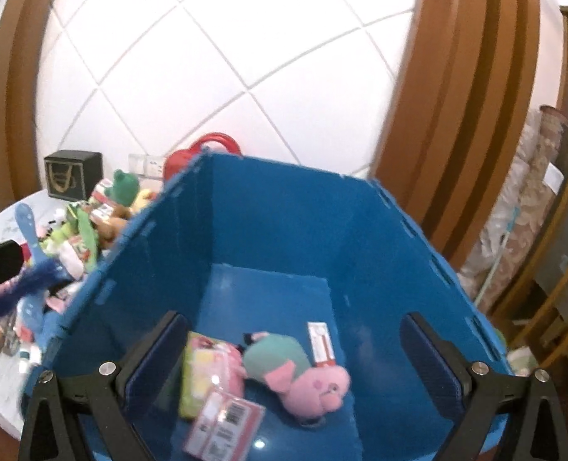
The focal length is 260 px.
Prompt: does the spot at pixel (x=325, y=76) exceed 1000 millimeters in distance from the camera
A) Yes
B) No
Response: B) No

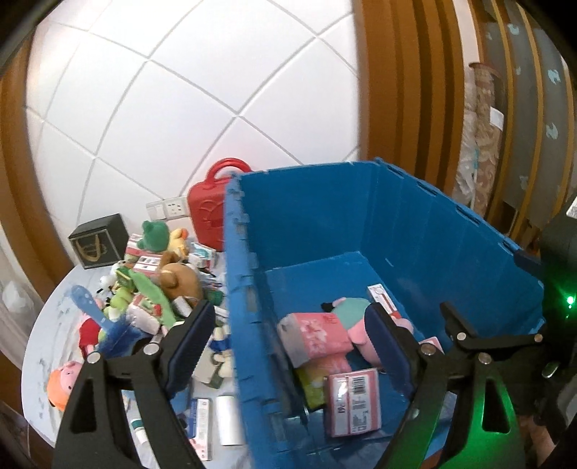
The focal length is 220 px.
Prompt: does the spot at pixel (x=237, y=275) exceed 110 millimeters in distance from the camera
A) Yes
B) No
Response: A) Yes

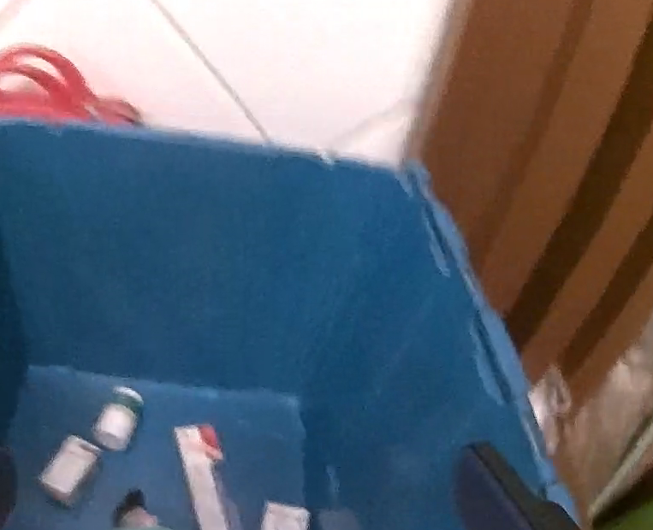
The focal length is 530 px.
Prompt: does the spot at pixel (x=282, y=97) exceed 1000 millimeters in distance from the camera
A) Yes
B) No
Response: B) No

